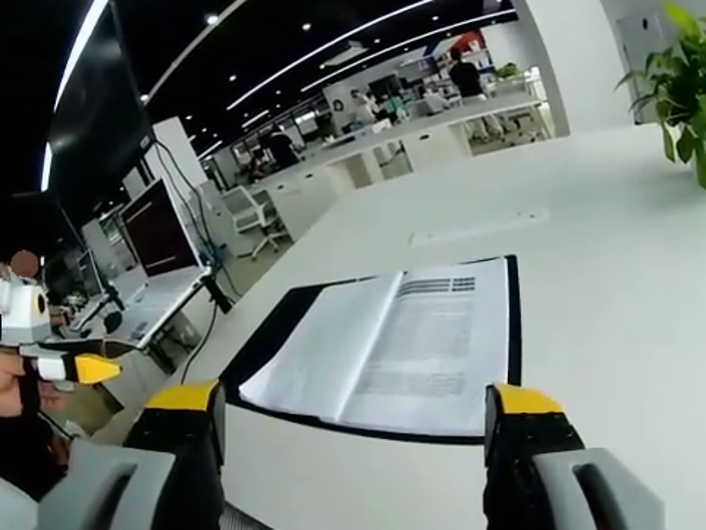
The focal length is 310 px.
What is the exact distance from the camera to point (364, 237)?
80.5 cm

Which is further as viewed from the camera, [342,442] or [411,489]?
[342,442]

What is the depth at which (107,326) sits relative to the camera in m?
0.639

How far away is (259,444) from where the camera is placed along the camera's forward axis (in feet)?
1.122

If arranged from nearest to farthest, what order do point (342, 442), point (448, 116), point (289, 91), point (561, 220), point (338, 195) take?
point (342, 442), point (561, 220), point (448, 116), point (338, 195), point (289, 91)

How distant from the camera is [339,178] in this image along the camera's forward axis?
2.909m

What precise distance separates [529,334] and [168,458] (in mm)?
366

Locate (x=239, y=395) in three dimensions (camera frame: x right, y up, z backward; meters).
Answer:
(-0.180, -0.211, -0.445)

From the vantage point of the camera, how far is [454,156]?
2.296 m

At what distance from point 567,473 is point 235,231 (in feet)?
12.410

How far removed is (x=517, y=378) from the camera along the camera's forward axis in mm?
279

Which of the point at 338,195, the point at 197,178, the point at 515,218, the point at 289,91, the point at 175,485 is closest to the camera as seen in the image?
the point at 175,485

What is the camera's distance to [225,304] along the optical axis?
855 millimetres

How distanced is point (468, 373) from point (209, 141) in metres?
5.925

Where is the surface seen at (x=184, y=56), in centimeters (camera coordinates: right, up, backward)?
(-192.0, 235.6, -254.6)

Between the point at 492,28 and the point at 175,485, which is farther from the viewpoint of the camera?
the point at 492,28

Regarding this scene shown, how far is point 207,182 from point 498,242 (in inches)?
155.74

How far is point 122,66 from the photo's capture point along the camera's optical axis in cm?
35.1

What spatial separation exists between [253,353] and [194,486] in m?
0.487

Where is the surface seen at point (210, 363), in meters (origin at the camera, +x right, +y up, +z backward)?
(-0.291, -0.204, -0.568)

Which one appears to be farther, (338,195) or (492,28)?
(492,28)

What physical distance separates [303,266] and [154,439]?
0.729 m

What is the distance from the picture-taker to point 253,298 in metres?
0.763
